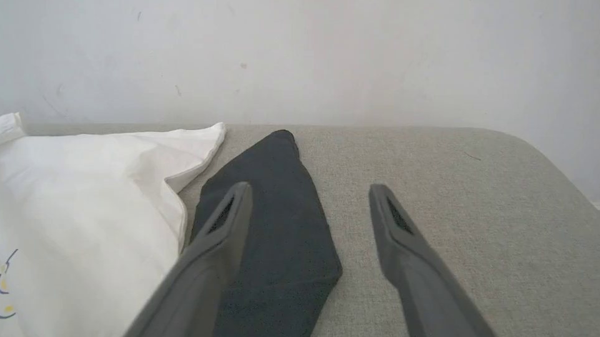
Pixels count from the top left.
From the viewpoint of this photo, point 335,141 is 16.2 in away.
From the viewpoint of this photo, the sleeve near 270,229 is 10.9 in away.
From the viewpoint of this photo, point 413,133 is 17.0 in away.
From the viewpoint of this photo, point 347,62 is 20.0 in away.
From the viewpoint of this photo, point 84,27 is 19.5 in away.
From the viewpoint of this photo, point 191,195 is 12.5 in away.
